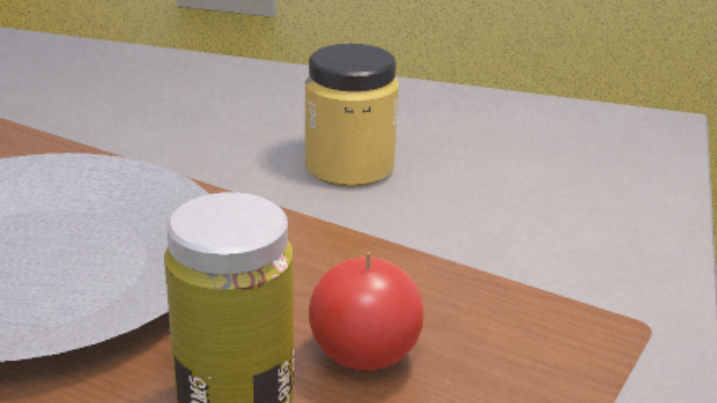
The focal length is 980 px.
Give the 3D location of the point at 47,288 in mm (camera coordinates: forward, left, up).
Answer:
(617, 199, -56)

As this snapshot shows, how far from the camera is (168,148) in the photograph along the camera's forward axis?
81.3 centimetres

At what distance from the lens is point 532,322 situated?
0.608 meters

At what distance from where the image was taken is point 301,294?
2.057ft

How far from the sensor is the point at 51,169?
2.403ft

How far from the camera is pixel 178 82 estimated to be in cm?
94.2

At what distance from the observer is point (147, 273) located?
2.078ft

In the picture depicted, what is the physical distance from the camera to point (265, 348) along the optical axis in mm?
484

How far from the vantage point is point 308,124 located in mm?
752

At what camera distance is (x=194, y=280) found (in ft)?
1.514

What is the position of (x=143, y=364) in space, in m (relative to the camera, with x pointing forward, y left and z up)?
(0.559, 0.124, -0.095)
